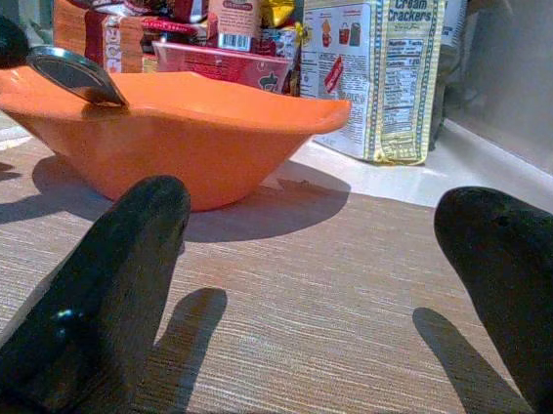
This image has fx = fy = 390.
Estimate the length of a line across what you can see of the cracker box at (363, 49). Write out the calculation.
Actual size ≈ 14.0 cm
Opposite edges: (303, 42), (439, 58)
Size in the image = sqrt((439 - 303)^2 + (58 - 42)^2) = 137 px
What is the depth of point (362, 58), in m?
0.338
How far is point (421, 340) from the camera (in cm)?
12.7
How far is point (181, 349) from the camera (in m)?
0.111
